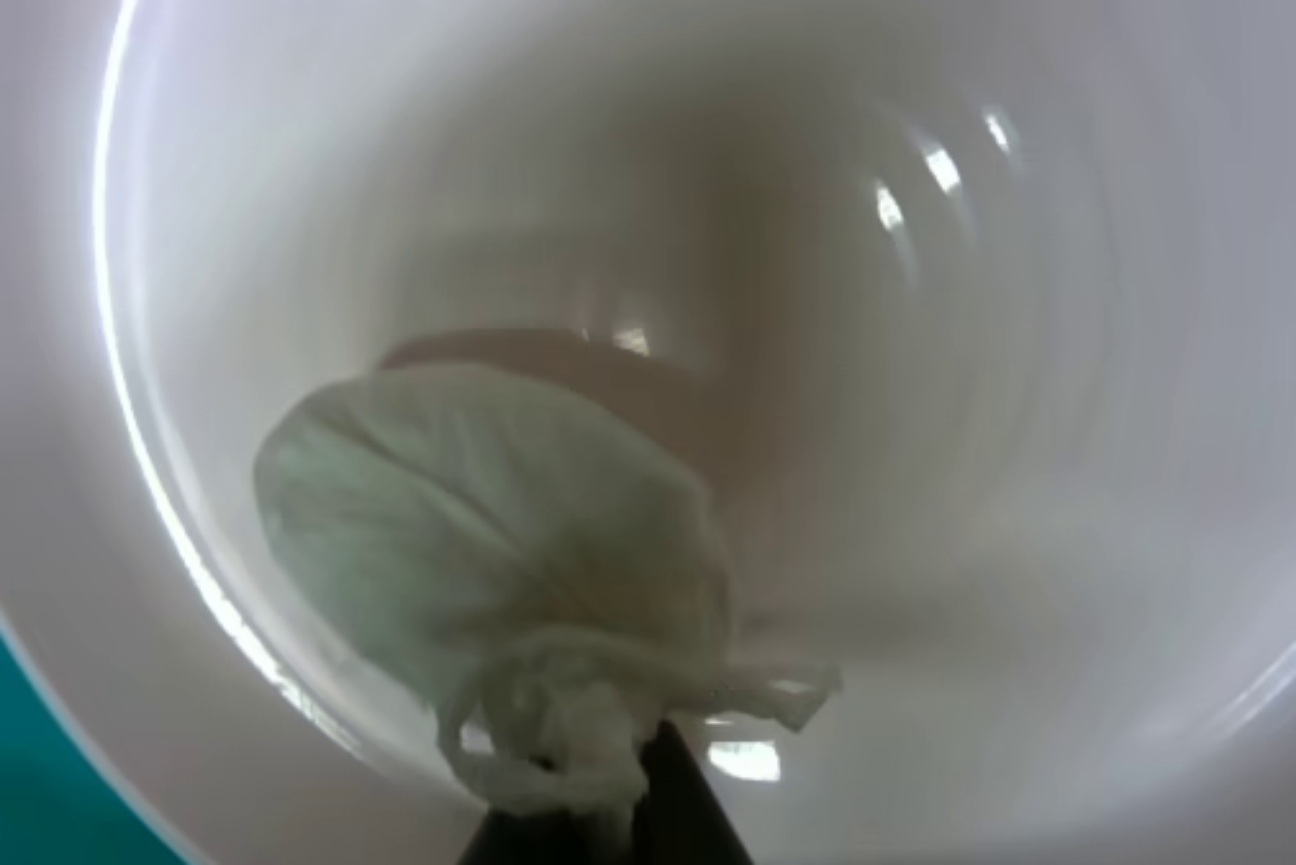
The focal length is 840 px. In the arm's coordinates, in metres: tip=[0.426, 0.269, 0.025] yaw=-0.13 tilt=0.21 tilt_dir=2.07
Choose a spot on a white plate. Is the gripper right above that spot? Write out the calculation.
White plate: pixel (1127, 180)
Spot straight below the gripper: (621, 673)
Offset right in the image ~ 0.055 m
Offset up in the image ~ 0.064 m
Image right, in the arm's axes = (cos(yaw), sin(yaw)) = (cos(-0.13), sin(-0.13)) = (0.992, -0.130)
Image up, in the arm's axes = (-sin(yaw), cos(yaw)) = (0.130, 0.992)
Move = offset right * image right + offset up * image up = 0.055 * (0.992, -0.130) + 0.064 * (0.130, 0.992) = (0.063, 0.056) m
New position = tip + move = (0.426, 0.269) + (0.063, 0.056) = (0.489, 0.325) m
Distance to move = sqrt(0.063**2 + 0.056**2) = 0.084 m
Lined up (within 0.02 m)? 0.084 >= 0.02, so no
